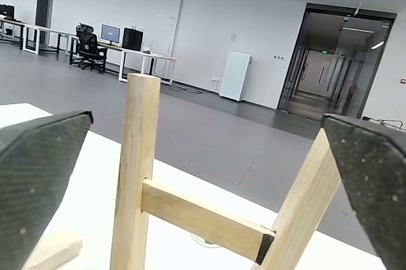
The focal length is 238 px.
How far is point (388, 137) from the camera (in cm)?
6.3
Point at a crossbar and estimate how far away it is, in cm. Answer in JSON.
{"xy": [203, 215], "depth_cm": 18.3}
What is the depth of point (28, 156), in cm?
6.1
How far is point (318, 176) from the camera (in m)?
0.152
